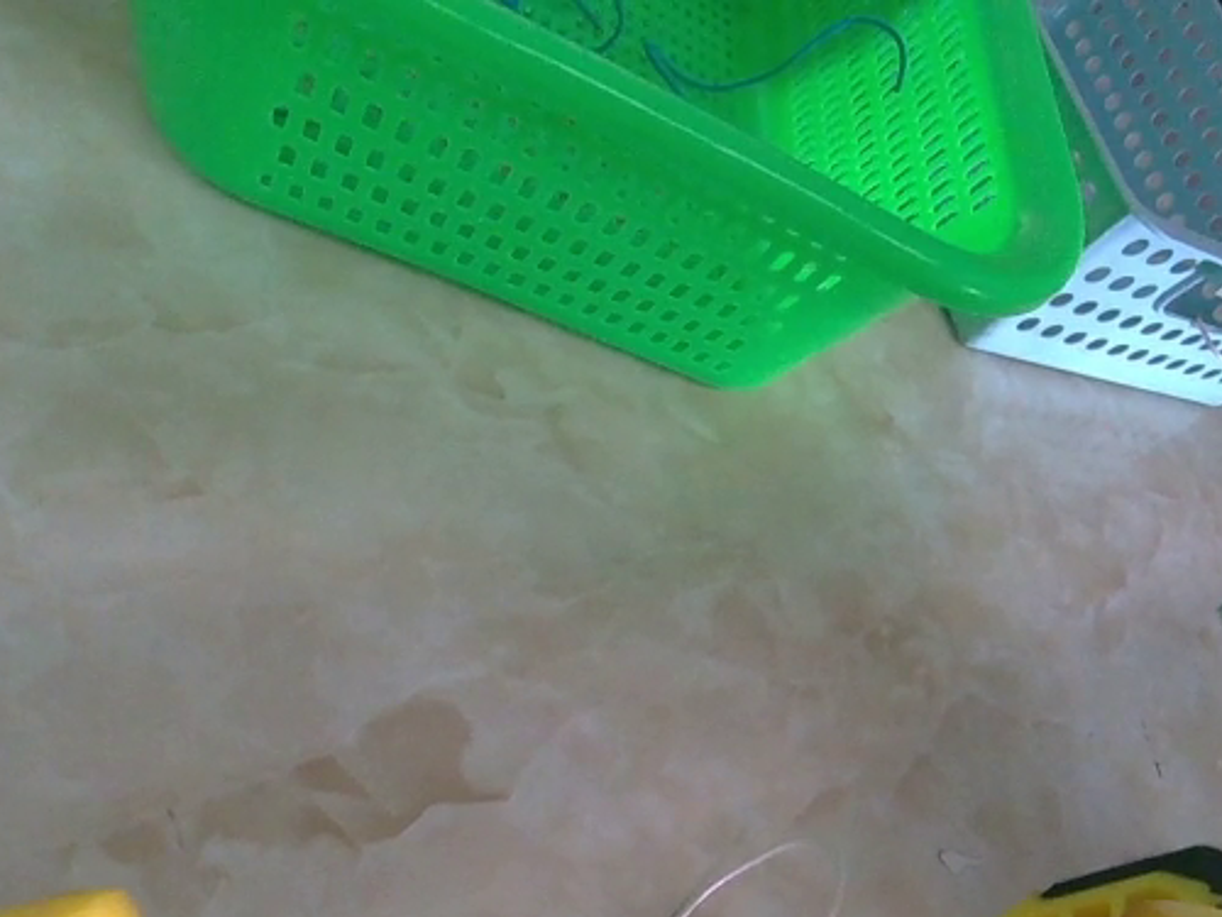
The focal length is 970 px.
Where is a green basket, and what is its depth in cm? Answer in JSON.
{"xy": [719, 233], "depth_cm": 22.4}
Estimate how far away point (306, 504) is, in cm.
22.1
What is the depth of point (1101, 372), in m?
0.420
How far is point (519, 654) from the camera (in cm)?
23.1
